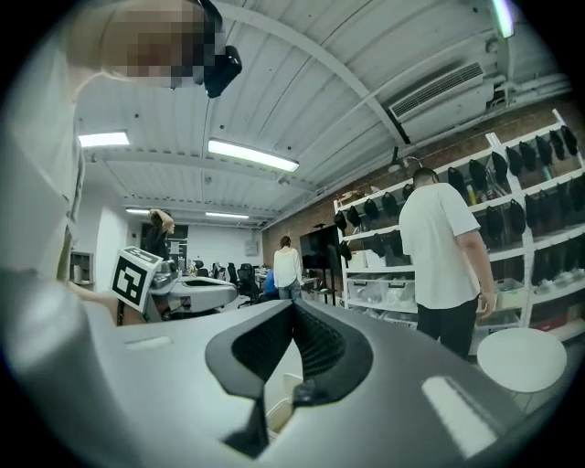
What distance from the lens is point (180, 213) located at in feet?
12.17

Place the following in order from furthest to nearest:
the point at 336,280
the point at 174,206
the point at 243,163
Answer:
the point at 174,206 → the point at 336,280 → the point at 243,163

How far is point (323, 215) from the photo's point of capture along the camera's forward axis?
304.5 centimetres

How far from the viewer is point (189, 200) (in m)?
3.31

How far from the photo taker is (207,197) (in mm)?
3309

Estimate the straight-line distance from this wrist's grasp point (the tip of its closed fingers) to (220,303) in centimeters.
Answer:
13.1

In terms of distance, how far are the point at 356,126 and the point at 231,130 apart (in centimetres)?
170.0

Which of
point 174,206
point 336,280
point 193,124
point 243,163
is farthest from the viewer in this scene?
point 174,206

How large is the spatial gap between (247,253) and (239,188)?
2890 mm

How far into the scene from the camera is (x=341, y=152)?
209.1 centimetres

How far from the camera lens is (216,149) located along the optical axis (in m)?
1.34

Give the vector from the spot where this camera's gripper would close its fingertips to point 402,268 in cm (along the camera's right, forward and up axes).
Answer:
(109.9, 104.7, -31.3)

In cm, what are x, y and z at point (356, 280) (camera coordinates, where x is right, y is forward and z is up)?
(76.2, 153.5, -58.4)

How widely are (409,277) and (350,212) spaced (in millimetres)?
1059

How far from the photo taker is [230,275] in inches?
185.63

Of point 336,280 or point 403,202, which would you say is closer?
point 403,202

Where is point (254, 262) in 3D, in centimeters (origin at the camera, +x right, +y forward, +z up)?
(-155.1, 525.7, -122.0)

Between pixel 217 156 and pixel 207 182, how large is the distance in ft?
2.79

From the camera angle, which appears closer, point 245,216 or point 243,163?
point 243,163

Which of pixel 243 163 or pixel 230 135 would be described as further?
pixel 243 163

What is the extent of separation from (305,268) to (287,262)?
687 millimetres

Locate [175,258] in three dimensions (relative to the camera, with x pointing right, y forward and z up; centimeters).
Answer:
(-440.4, 414.0, -97.7)

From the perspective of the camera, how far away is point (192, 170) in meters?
2.15

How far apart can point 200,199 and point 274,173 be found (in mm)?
2360

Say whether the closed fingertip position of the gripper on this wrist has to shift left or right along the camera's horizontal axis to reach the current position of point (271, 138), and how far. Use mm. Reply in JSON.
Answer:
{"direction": "left", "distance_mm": 306}

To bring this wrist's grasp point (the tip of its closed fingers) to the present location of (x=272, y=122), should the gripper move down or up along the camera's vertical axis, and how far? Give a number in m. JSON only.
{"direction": "up", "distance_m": 1.439}

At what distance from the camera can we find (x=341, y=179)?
8.060ft
